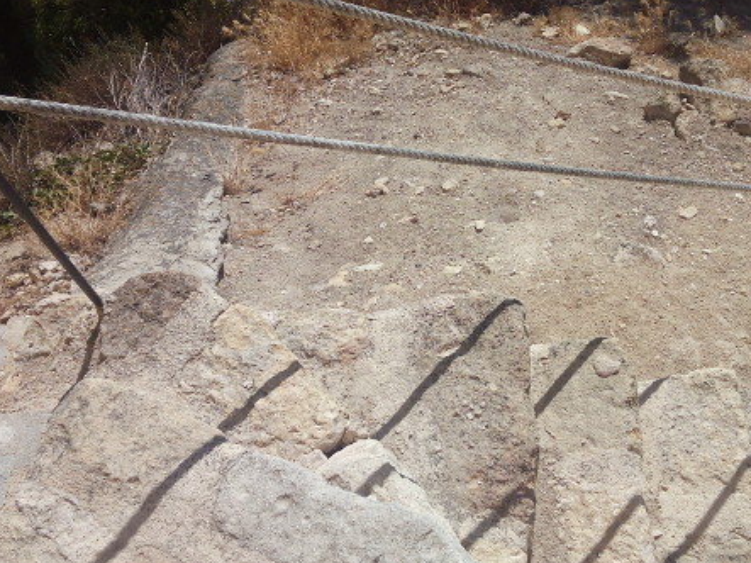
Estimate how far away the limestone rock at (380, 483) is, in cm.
256.4
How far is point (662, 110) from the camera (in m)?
5.352
